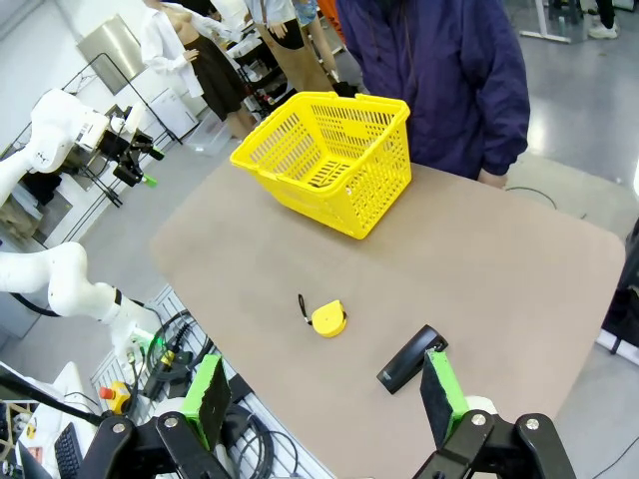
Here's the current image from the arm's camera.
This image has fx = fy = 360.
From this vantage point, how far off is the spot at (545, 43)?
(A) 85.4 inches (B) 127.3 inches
A

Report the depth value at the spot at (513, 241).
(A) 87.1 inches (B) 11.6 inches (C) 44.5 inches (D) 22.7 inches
D

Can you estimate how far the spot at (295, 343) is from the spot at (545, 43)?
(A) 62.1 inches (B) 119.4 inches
B

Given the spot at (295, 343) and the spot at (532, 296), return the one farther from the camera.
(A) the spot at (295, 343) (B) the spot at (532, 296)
A

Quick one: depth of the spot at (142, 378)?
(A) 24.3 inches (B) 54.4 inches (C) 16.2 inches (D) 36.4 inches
D

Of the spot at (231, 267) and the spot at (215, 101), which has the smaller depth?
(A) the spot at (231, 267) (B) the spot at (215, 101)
A

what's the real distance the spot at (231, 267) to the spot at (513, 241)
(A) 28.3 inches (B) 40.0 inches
A

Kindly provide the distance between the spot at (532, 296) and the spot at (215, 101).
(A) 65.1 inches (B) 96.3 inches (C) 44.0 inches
B

